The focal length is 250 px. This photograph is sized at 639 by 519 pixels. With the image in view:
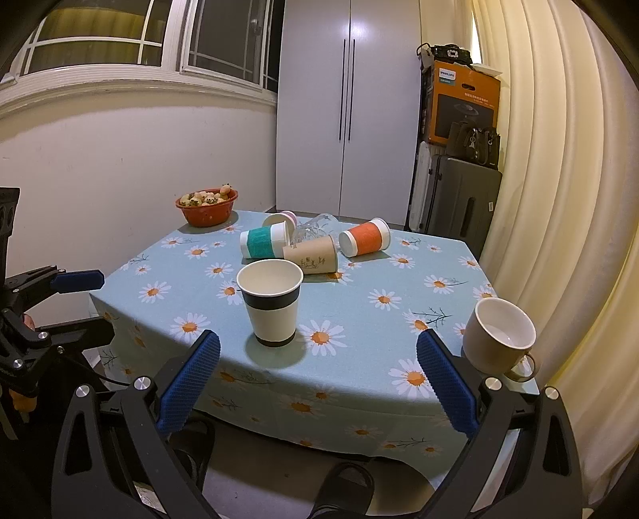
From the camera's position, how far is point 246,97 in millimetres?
1150

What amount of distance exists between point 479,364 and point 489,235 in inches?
44.65

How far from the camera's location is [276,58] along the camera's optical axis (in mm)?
1318

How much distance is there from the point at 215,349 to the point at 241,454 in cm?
58.4

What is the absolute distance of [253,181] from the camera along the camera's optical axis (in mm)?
1529

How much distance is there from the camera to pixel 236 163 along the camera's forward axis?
1282 millimetres

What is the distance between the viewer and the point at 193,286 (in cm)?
39.3

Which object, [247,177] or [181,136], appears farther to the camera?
[247,177]

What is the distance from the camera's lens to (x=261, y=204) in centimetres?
172.3

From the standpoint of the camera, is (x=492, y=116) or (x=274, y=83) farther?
(x=274, y=83)

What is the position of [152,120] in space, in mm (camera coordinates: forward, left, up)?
(626, 596, 528)

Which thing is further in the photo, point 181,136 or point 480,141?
point 480,141

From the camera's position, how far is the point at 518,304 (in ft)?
2.639

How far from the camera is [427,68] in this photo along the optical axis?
1.050m

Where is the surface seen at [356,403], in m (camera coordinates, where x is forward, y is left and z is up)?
(0.248, -0.046, -0.159)

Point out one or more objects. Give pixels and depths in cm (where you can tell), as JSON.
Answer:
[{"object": "pale blue tablecloth", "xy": [360, 319], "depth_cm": 34.4}, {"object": "upright paper cup", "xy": [272, 302], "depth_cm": 24.8}, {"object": "mug", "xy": [497, 335]}, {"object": "bowl", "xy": [208, 212], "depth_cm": 58.1}]

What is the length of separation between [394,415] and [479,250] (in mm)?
1253

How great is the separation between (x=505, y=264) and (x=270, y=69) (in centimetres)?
189.7
